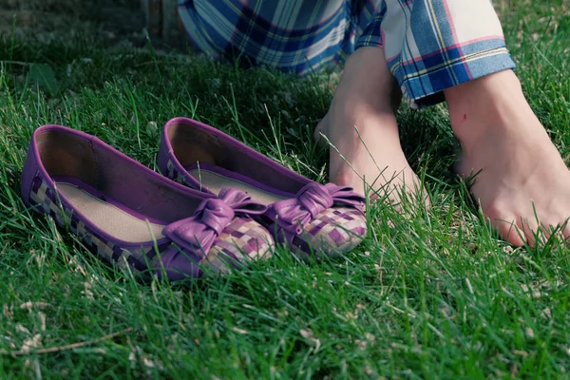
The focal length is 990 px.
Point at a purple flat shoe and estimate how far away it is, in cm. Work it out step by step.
Location: (139, 209)
Opposite edges: (25, 165), (266, 256)
Span in pixels = √((266 − 25)² + (256 − 165)²) = 258 px
True span ≈ 21.5 cm
Distance = focal length × true span ÷ span in pixels = 990 × 21.5 ÷ 258 = 82.5 cm
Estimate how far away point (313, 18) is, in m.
1.111
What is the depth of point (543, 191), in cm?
83.9
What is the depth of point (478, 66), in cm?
84.7
